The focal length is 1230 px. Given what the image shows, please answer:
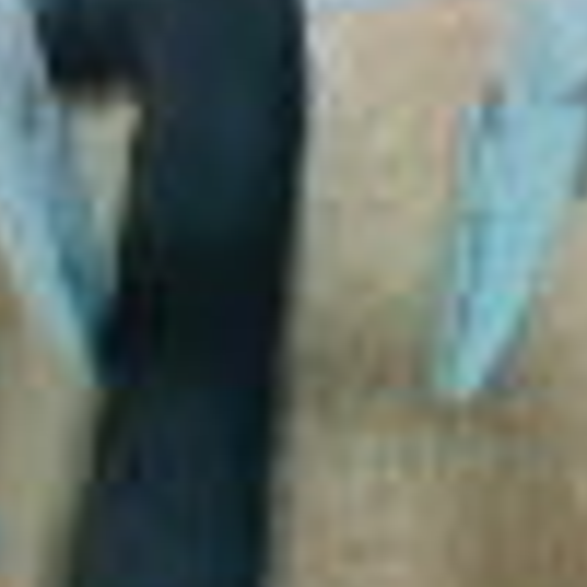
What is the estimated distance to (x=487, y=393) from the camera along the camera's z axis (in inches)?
13.17

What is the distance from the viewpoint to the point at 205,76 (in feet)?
0.732

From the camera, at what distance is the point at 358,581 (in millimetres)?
311

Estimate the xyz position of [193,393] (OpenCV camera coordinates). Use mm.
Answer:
(-15, 15, 188)

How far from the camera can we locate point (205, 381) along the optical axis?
0.622 feet

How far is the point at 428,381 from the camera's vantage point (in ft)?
1.118

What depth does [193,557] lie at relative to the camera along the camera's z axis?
174 millimetres

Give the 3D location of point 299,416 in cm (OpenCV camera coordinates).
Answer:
(0.2, 3.4, 34.3)

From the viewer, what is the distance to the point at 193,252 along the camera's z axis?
20.1cm

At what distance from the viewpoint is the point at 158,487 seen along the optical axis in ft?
0.589

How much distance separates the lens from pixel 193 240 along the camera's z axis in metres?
0.202
